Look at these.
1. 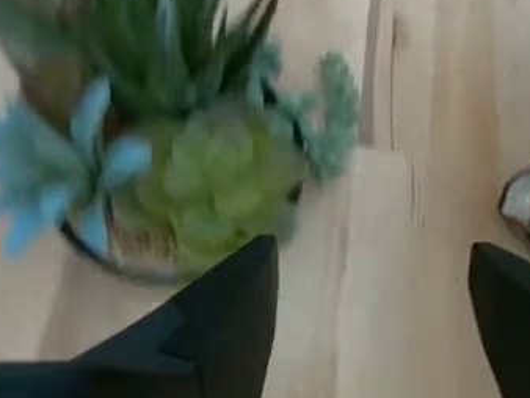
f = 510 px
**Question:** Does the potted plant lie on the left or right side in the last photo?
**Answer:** left

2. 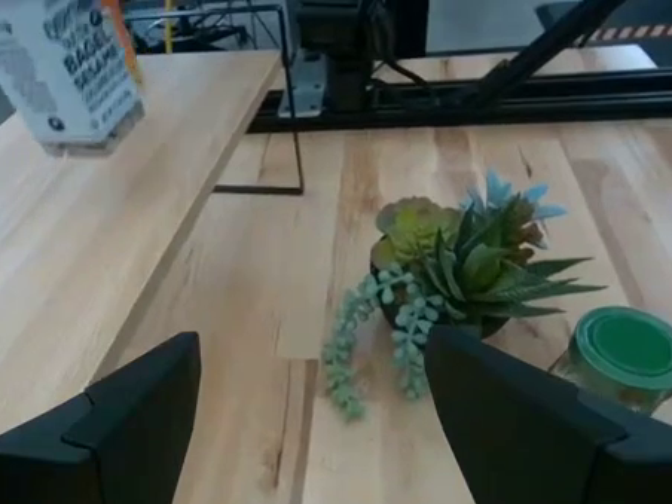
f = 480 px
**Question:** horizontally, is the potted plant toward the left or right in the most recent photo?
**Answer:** right

